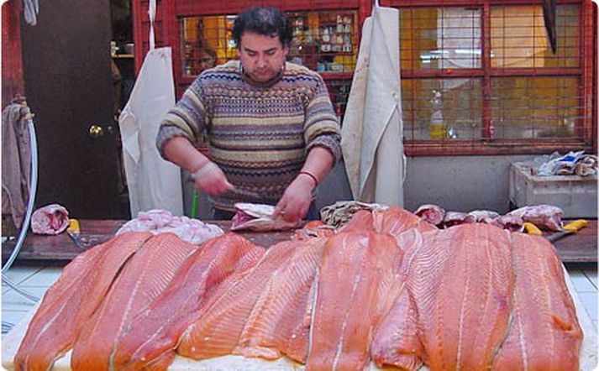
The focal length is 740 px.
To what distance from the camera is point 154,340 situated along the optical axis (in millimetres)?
1714

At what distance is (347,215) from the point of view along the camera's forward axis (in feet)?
10.1

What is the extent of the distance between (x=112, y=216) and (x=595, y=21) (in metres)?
4.32

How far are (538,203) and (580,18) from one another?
141 cm

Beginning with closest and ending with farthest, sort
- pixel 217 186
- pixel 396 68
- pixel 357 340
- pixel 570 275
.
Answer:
pixel 357 340 → pixel 570 275 → pixel 217 186 → pixel 396 68

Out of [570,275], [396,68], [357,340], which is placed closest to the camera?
[357,340]

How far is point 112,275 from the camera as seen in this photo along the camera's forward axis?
1.92 meters

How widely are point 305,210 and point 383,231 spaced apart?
31.6 inches

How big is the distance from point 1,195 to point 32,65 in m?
2.62

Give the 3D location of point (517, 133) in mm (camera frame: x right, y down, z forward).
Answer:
(1540, -364, 5238)

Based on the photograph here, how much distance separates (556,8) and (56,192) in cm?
390

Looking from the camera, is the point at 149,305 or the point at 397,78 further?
the point at 397,78

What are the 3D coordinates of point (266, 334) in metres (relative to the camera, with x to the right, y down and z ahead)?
(-0.08, 0.35, 1.74)

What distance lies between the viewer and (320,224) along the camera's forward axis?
290cm

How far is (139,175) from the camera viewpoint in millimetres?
5098

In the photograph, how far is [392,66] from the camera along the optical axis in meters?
4.63

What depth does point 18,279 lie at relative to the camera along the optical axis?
2.69 metres

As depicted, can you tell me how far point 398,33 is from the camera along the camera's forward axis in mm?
4730

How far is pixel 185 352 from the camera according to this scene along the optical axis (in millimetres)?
1719

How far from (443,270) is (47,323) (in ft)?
3.22

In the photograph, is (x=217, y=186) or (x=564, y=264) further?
(x=217, y=186)

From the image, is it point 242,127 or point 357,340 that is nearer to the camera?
point 357,340

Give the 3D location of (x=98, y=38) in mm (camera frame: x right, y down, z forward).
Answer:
(-1771, -1301, 6555)
